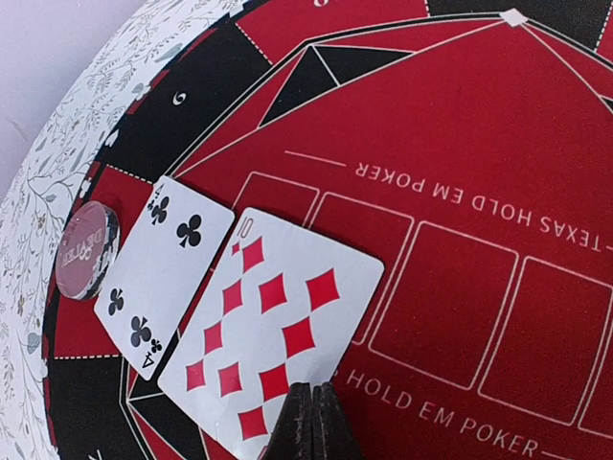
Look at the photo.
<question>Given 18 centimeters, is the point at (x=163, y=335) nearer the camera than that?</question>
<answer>Yes.</answer>
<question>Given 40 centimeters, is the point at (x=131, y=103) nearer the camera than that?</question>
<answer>Yes.</answer>
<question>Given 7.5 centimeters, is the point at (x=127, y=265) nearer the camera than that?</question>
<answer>No.</answer>
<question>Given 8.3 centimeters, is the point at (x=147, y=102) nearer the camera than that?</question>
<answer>No.</answer>
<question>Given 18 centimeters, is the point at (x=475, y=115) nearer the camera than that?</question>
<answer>Yes.</answer>
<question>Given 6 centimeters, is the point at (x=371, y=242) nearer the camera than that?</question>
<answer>No.</answer>
